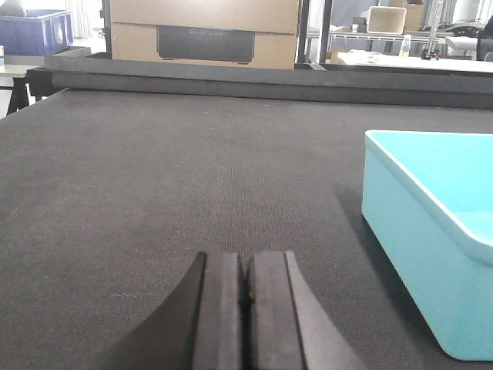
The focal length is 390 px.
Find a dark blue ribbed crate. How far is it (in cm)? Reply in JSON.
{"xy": [39, 31], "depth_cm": 152.1}
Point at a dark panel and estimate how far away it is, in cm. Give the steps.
Pixel: (204, 31)
Edges: (156, 41), (253, 47)
Size in the image = sqrt((253 - 156)^2 + (47 - 41)^2) = 97 px
True size: about 23.7 cm
Distance = focal length * true size / size in the image = 390 * 23.7 / 97 = 95.3 cm
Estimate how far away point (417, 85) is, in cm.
101.4
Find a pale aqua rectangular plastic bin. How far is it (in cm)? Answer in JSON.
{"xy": [432, 246], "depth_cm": 29.5}
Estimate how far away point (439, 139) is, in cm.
45.3
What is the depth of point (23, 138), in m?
0.65
